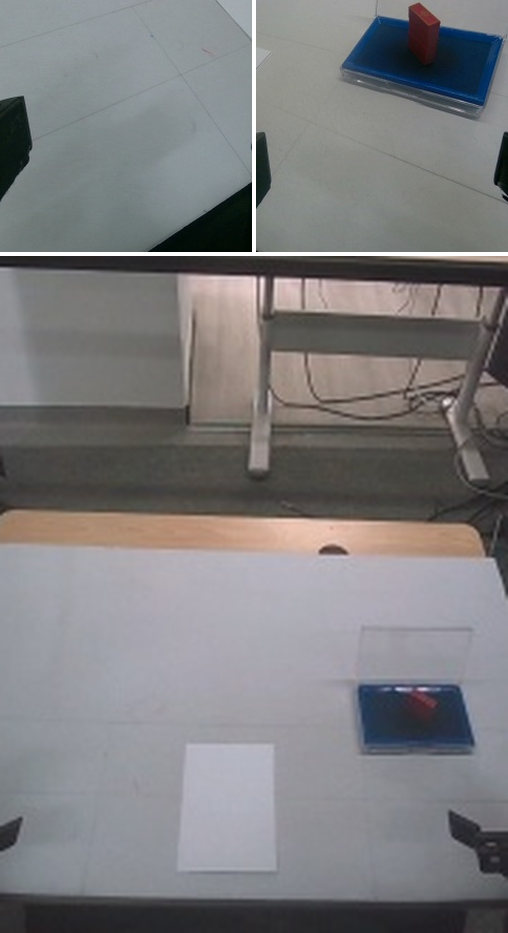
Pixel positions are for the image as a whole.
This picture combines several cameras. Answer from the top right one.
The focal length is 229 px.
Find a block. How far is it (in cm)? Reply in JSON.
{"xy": [423, 33], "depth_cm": 18.9}
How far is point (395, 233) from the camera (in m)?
0.157
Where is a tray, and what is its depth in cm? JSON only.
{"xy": [474, 87], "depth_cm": 19.1}
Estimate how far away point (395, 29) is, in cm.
24.6
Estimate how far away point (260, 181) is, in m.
0.082
